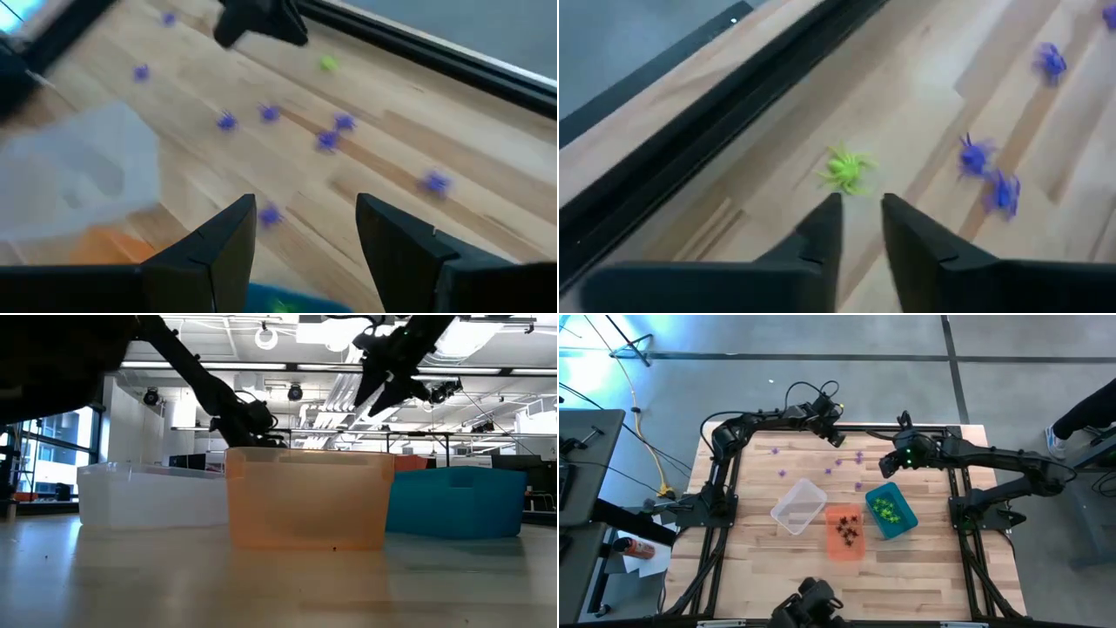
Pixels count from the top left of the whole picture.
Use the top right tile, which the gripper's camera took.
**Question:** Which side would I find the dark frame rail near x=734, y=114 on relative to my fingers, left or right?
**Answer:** To center on the dark frame rail near x=734, y=114, the arm must translate left.

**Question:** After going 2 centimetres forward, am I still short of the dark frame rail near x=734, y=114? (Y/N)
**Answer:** Y

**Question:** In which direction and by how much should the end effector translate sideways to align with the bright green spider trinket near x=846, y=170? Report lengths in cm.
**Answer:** The left/right gap between the gripper fingers and the bright green spider trinket near x=846, y=170 measures 0.6 centimetres to the left.

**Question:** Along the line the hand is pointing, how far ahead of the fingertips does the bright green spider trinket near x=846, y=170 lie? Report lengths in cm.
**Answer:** The remaining forward travel before the fingers are even with the bright green spider trinket near x=846, y=170 is 4.6 centimetres.

